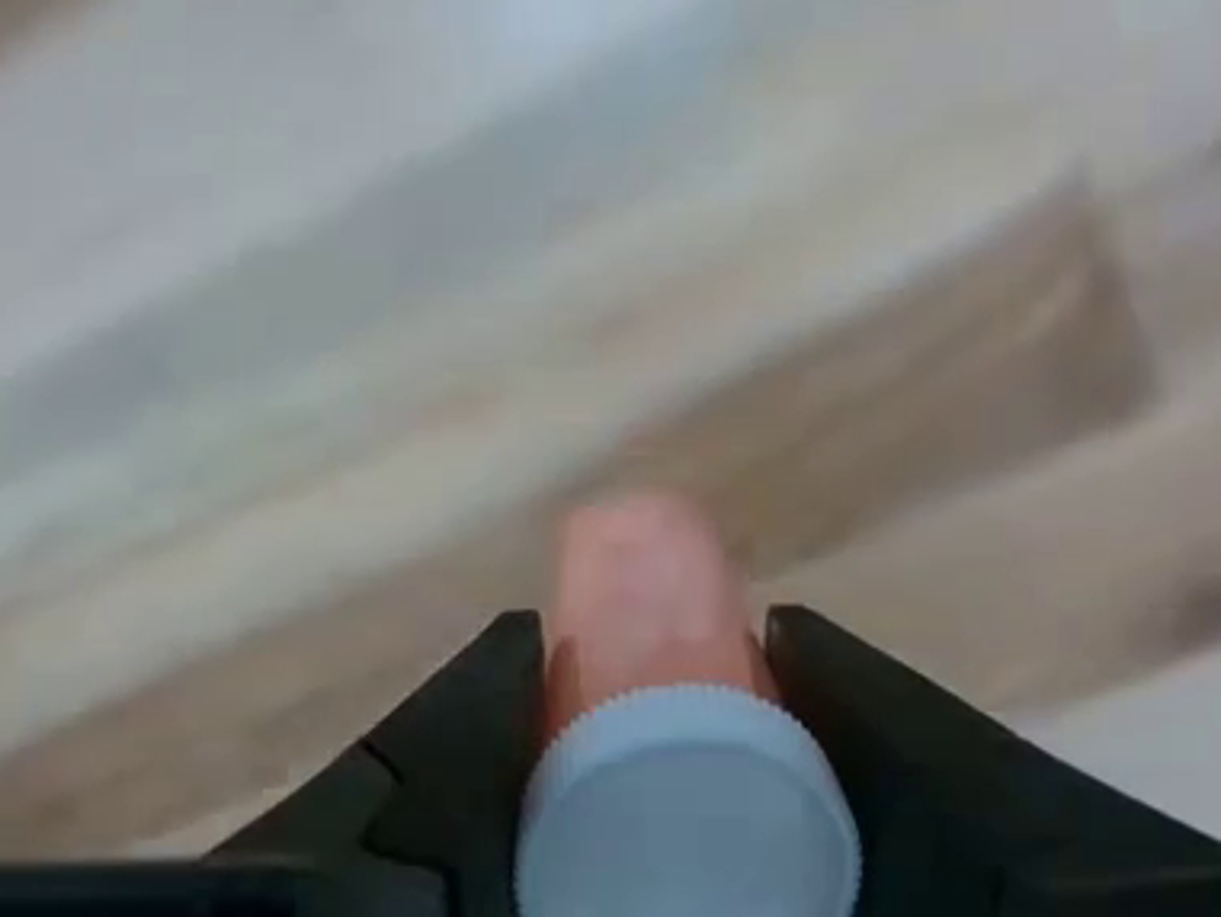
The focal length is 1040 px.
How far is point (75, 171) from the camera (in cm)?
17.1
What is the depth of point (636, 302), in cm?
16.8
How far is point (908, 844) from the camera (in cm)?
7.0
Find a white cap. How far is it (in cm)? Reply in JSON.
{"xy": [690, 835], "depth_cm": 7.4}
